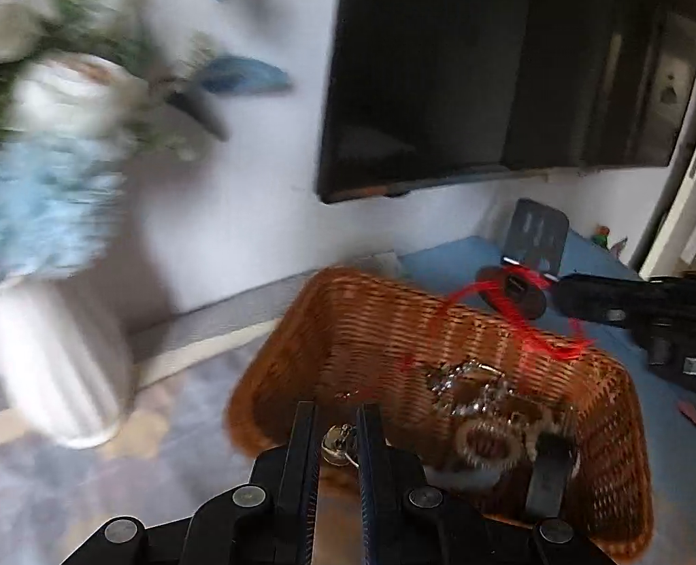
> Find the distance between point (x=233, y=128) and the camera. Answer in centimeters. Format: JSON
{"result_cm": 29.0}
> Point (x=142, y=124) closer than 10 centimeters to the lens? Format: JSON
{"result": false}
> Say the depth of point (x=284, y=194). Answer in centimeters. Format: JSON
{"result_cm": 35.6}
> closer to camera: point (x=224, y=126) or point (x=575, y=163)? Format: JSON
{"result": "point (x=224, y=126)"}
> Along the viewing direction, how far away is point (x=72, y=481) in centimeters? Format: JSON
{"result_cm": 22.1}
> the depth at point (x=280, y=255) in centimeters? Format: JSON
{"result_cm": 39.4}
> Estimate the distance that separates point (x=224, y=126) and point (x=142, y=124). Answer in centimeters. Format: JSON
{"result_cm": 10.5}
